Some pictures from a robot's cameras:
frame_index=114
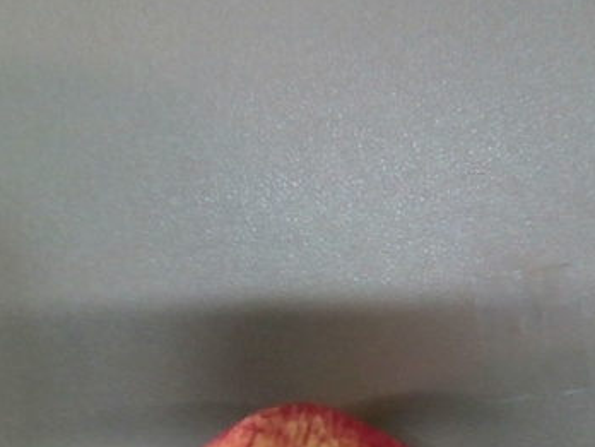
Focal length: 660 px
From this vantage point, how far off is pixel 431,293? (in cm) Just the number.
14.9
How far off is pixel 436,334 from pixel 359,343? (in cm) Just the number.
1.8
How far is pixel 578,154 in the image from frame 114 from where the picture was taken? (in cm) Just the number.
14.9
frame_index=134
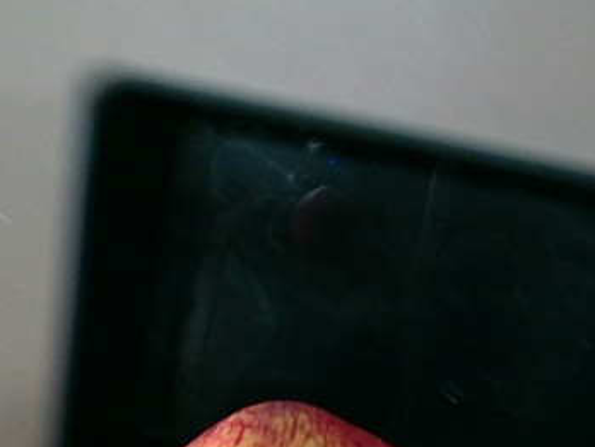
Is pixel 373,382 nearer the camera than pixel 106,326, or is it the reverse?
pixel 106,326
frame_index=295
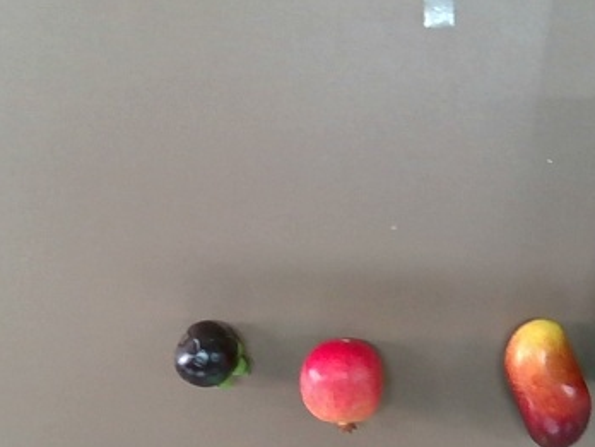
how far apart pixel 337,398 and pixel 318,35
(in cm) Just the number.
31.8
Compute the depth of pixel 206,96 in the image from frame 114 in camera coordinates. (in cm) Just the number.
15.8
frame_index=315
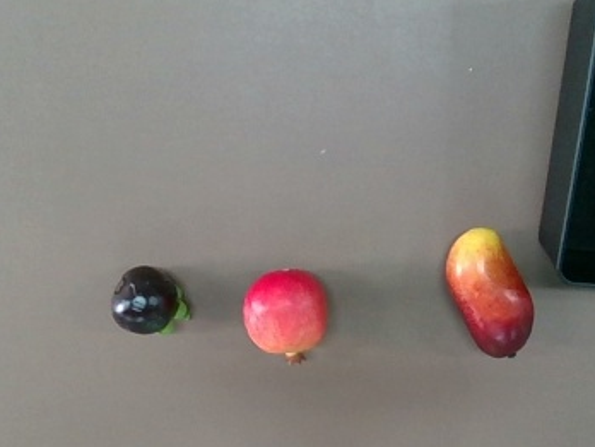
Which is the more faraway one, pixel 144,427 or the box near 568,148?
pixel 144,427
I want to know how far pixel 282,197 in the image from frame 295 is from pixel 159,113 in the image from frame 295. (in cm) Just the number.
13.9
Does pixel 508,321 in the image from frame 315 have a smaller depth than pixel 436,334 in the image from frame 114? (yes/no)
no
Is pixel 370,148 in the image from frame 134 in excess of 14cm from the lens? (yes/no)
yes
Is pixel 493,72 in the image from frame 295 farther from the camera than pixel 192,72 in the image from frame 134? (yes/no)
yes
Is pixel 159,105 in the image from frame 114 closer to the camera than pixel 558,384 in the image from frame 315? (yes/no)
yes
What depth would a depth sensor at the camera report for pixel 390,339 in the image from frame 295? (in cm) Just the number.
62.4
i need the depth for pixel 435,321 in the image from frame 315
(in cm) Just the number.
62.8
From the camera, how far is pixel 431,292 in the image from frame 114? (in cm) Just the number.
14.9
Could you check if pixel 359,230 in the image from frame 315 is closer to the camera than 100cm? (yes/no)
yes
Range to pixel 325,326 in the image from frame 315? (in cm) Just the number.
59.9
